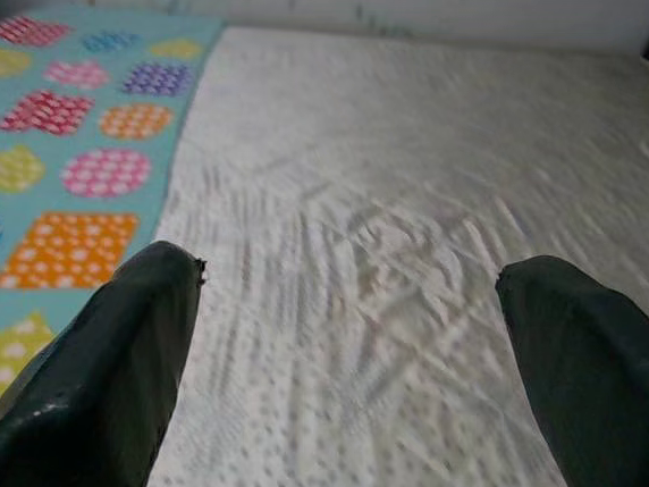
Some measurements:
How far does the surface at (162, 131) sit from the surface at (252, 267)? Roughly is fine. Roughly 36 cm
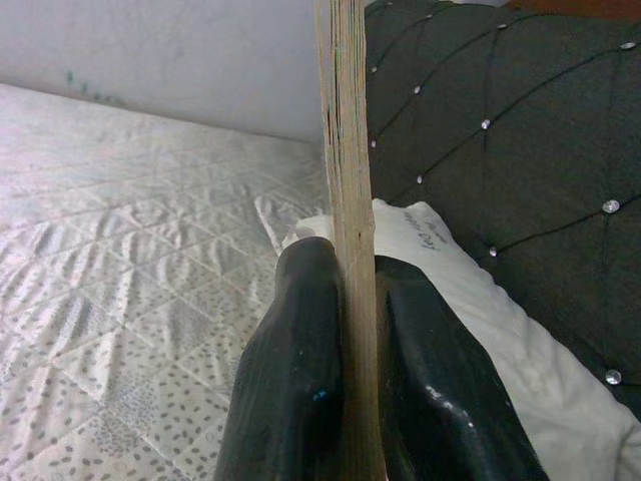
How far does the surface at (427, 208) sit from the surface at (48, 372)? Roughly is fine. Roughly 69 cm
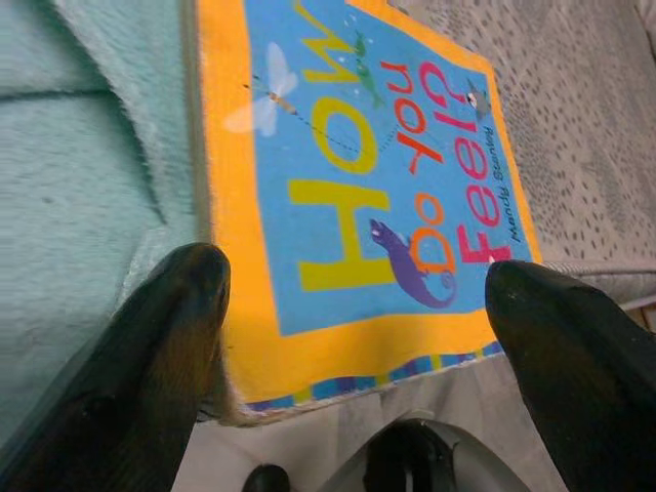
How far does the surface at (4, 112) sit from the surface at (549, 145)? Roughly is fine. Roughly 35 cm
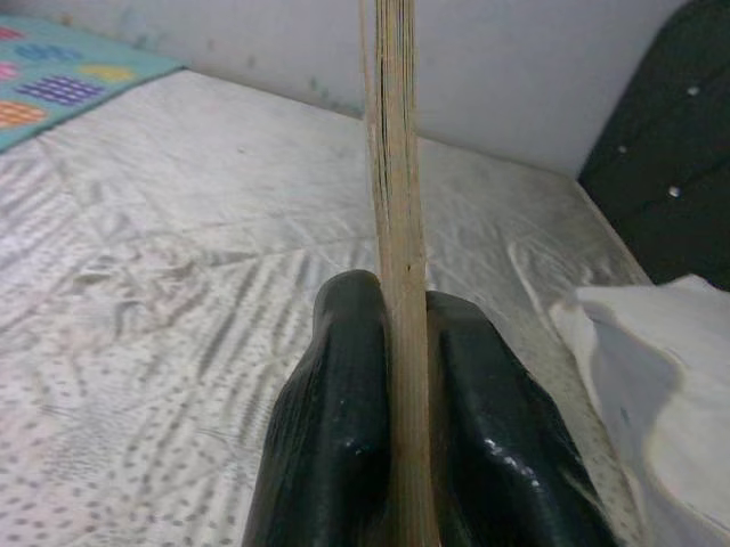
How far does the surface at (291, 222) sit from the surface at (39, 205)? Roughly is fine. Roughly 36 cm
